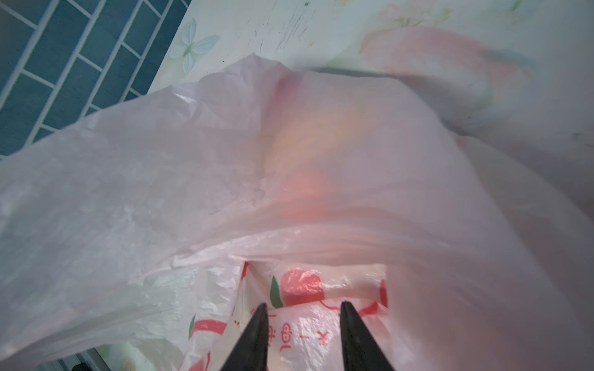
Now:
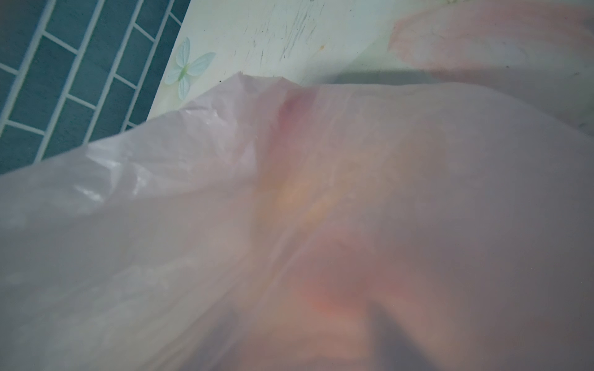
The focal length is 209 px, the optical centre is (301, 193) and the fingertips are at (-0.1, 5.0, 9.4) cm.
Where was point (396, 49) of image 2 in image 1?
[365, 53]
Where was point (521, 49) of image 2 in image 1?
[442, 65]
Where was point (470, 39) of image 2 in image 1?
[413, 53]
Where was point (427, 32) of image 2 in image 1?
[387, 44]
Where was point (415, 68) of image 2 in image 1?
[376, 69]
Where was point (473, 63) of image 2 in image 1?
[413, 70]
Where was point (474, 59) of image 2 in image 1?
[414, 67]
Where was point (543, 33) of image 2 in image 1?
[455, 56]
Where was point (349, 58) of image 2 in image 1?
[330, 55]
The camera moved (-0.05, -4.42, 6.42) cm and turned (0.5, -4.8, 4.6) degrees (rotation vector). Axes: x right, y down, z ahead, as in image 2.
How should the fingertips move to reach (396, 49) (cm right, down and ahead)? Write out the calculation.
Same point in image 1: (365, 53)
Lens distortion: small, but non-square pixels can throw off triangulation
Depth ~ 20.1 cm
Right of the camera ~ 9.1 cm
Down from the camera ~ -13.0 cm
From the fingertips = (right, down, depth) - fingertips = (9.1, -13.0, 20.1) - (-0.1, 5.0, 9.4) = (9.2, -18.0, 10.7) cm
If I closed now, would that point be between the fingertips? no
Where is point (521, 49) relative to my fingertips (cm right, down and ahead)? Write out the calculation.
Same point in image 1: (442, 65)
Lens distortion: small
Without the rotation = (442, 65) rotated by (-0.5, 4.8, -4.6) degrees = (457, 48)
Shift in x = 457 - 521 = -64 px
Pixels from centre = 457 - 301 = 156 px
Depth = (focal length * move right - pixels from centre * move ahead) / shift = (209 * (-0.05) - 156 * 6.42) / (-64) = (-10.45 - 1001.52) / (-64) = -1011.97 / (-64) = 15.8 cm
Right of the camera ~ 16.6 cm
Down from the camera ~ -10.2 cm
From the fingertips = (right, down, depth) - fingertips = (16.6, -10.2, 15.8) - (-0.1, 5.0, 9.4) = (16.7, -15.2, 6.4) cm
If I closed now, would that point be between the fingertips? no
